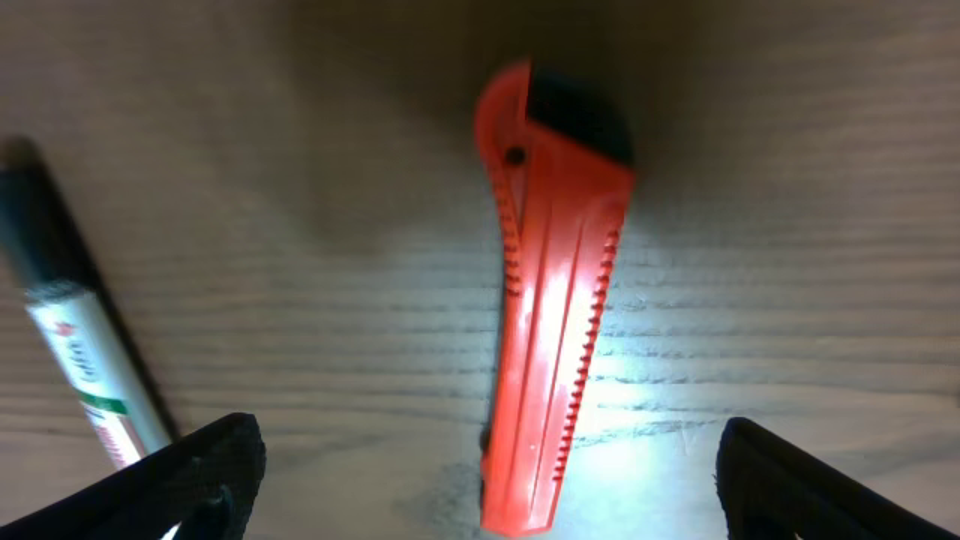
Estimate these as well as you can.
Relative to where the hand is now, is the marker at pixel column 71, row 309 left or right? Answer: Left
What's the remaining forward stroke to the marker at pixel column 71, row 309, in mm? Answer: 47 millimeters
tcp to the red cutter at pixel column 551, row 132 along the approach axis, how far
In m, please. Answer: 0.04 meters
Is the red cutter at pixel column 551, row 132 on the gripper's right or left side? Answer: Right
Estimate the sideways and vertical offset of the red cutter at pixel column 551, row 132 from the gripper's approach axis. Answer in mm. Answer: Right 16 millimeters, then up 52 millimeters
